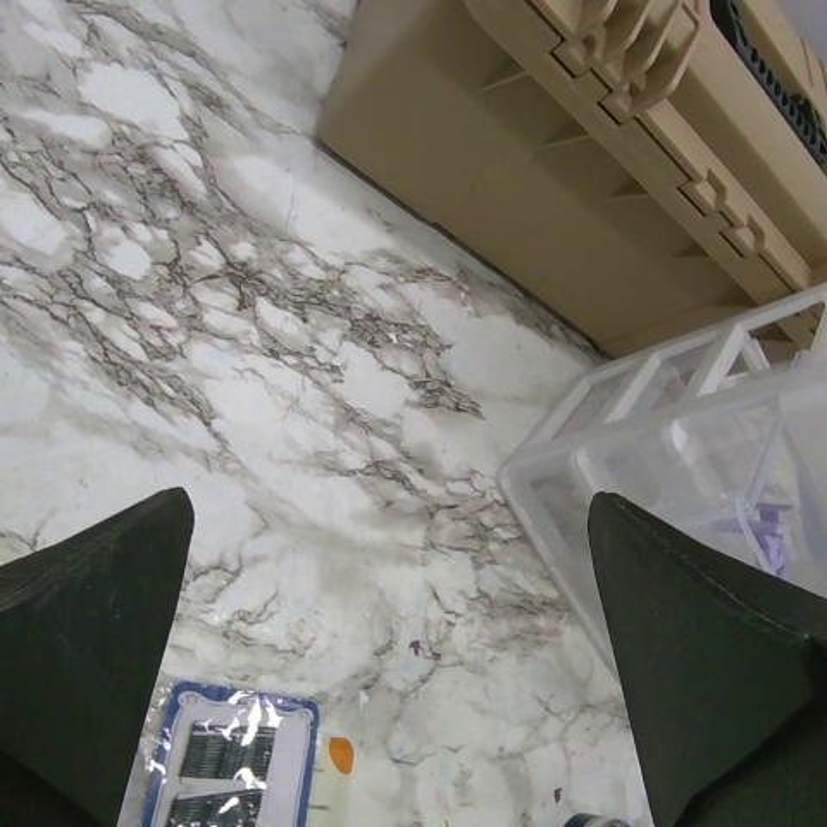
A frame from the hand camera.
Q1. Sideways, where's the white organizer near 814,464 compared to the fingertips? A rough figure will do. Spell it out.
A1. Right twenty-one centimetres.

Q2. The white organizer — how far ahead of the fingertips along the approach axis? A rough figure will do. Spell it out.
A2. Twelve centimetres.

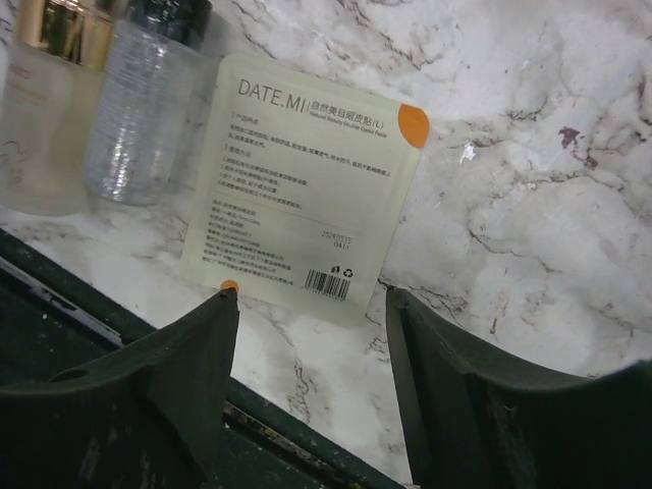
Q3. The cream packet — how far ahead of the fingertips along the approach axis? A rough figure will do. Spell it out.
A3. Seven centimetres.

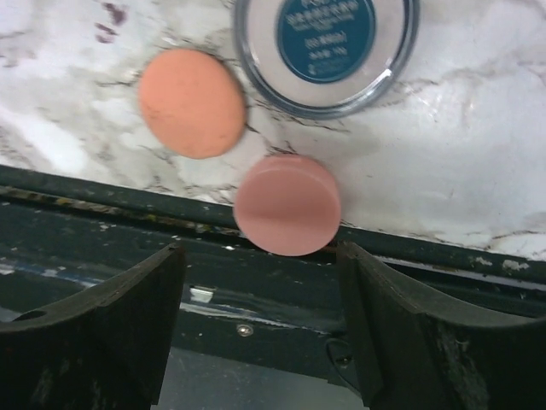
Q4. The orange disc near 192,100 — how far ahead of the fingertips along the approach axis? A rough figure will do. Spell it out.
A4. Six centimetres.

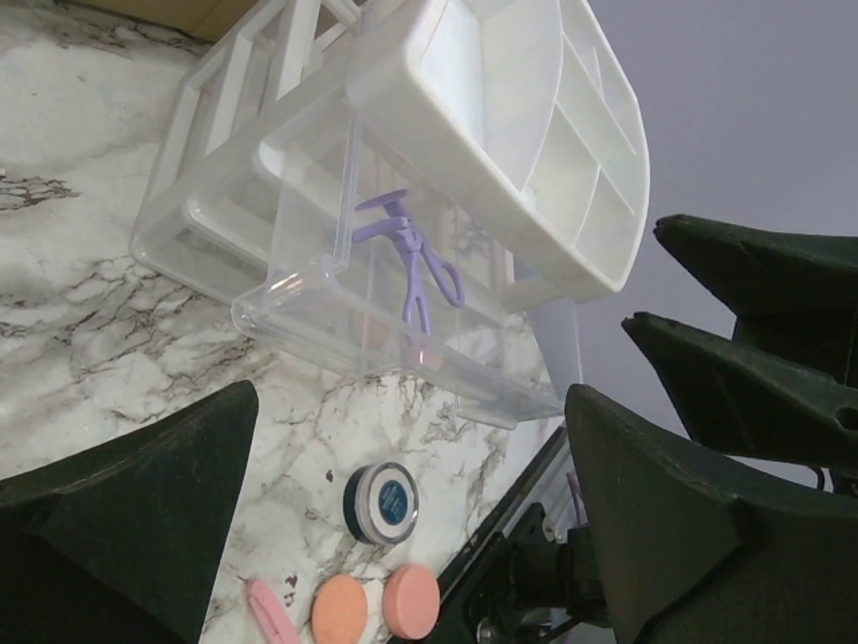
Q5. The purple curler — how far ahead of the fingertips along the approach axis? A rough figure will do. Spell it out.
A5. Fifteen centimetres.

